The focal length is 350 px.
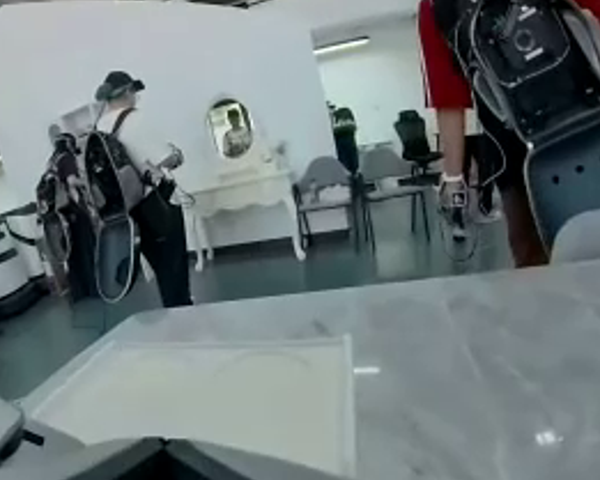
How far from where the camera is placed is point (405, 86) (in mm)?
5226

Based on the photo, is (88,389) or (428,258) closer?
(88,389)

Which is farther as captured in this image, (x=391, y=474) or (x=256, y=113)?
(x=256, y=113)

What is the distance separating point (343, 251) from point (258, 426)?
2.96 m

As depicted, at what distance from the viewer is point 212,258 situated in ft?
11.22

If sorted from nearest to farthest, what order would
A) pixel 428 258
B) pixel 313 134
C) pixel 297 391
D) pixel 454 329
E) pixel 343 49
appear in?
pixel 297 391, pixel 454 329, pixel 428 258, pixel 313 134, pixel 343 49

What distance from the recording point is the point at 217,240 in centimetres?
338.1

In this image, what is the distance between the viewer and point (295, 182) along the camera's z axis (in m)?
3.17

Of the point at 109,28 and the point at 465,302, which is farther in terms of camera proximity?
the point at 109,28

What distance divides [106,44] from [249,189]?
2078 millimetres

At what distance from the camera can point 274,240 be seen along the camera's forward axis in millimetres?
3351

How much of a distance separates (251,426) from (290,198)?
2.85m

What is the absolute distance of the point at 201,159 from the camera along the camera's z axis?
3217 millimetres

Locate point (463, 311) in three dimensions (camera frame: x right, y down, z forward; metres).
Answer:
(0.225, 0.091, 0.483)

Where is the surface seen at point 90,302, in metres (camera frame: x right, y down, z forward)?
(-1.975, 0.596, 2.878)

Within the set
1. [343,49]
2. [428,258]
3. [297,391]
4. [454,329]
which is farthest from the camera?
[343,49]

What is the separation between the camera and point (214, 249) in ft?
11.18

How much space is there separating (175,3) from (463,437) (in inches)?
145.75

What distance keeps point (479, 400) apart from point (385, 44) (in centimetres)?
567.2

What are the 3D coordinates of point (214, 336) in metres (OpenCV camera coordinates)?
(-0.122, 0.145, 0.499)

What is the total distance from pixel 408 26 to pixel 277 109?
3.21m

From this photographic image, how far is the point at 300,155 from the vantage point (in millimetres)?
3248

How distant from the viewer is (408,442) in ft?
0.92
